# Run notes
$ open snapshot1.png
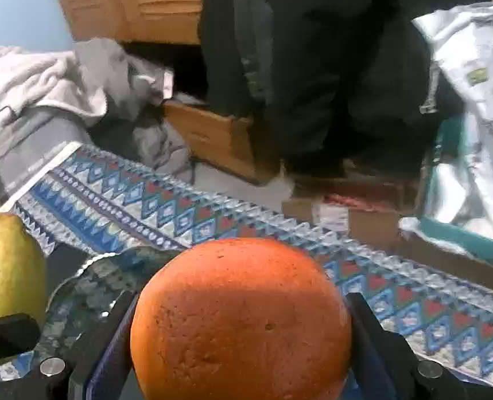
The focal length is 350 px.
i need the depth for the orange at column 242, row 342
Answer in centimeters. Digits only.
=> 8.1
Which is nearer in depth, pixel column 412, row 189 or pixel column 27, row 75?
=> pixel column 27, row 75
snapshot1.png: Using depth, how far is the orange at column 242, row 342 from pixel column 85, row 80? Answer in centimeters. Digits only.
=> 78.2
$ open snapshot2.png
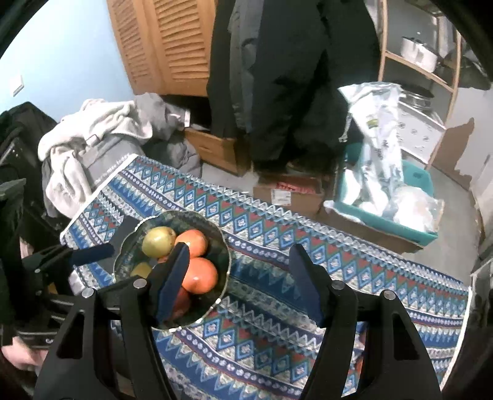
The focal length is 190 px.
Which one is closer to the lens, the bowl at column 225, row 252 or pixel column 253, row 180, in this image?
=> bowl at column 225, row 252
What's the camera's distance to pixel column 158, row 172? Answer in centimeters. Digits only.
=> 50.4
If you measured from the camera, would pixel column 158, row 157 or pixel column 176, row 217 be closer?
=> pixel column 176, row 217
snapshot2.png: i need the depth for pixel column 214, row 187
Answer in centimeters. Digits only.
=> 44.8
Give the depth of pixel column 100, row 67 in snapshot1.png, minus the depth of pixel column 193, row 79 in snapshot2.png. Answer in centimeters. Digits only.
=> 15.8
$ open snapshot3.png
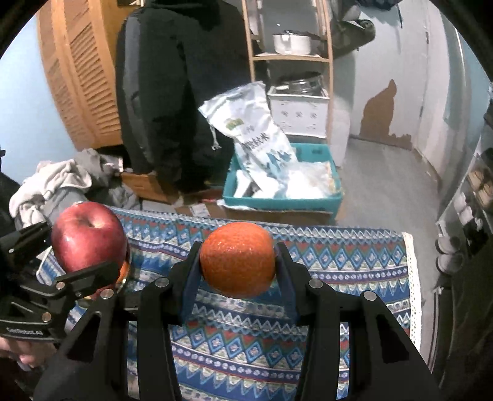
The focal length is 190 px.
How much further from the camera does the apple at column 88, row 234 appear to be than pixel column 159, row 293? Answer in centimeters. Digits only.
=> 3.4
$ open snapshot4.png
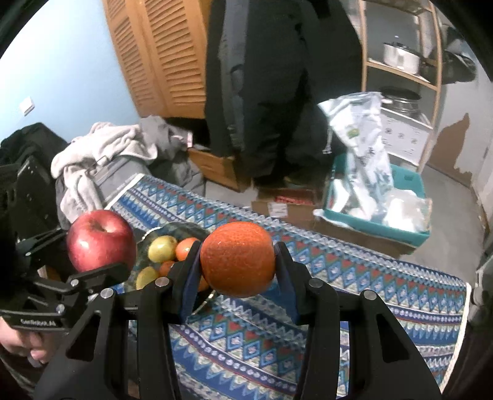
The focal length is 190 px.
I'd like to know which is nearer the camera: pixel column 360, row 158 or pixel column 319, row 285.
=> pixel column 319, row 285
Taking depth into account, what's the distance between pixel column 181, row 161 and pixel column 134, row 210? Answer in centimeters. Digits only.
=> 52.9
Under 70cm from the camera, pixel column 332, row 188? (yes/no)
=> Yes.
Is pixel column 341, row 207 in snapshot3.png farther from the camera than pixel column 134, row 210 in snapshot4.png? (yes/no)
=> Yes.
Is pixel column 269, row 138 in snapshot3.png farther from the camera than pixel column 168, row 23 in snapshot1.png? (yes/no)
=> No.
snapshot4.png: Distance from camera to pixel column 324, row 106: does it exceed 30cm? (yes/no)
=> Yes.
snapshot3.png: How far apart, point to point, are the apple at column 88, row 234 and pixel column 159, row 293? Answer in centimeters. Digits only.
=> 8.1
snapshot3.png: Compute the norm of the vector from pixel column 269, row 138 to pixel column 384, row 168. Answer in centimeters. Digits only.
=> 102.9
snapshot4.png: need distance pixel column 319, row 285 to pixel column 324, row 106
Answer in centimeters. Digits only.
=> 44.7
